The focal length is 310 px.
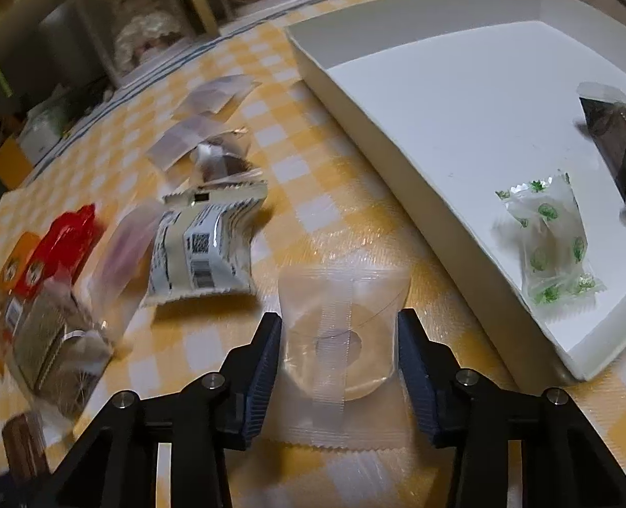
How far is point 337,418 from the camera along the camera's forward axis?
4.00 inches

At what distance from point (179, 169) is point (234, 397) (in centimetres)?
16.4

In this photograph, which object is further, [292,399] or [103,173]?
[103,173]

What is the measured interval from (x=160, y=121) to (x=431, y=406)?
28.6cm

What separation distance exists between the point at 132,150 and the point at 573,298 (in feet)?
1.044

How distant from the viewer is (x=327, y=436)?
0.100m

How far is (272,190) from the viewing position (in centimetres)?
16.6

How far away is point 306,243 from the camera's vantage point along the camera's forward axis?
0.474 ft

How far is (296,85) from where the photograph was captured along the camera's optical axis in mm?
215

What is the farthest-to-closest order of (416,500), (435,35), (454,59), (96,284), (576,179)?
(435,35) > (454,59) > (96,284) > (576,179) > (416,500)

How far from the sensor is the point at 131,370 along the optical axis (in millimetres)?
132

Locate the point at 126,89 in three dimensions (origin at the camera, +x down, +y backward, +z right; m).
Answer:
(-0.236, -0.355, -0.280)

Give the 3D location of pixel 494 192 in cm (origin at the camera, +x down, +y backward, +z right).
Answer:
(-2.9, -13.0, 8.6)

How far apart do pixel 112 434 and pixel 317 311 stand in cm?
8.7

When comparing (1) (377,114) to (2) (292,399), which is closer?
(2) (292,399)

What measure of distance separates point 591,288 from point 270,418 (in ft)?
0.471

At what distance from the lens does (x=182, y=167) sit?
0.190 m

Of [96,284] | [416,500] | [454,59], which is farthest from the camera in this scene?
[454,59]

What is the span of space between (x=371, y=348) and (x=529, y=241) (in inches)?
3.06

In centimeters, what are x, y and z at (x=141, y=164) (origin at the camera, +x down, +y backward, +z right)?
(-6.8, -21.3, -13.6)

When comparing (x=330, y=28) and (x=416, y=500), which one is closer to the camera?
(x=416, y=500)

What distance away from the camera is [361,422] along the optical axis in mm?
99

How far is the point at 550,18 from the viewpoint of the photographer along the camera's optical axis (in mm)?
192
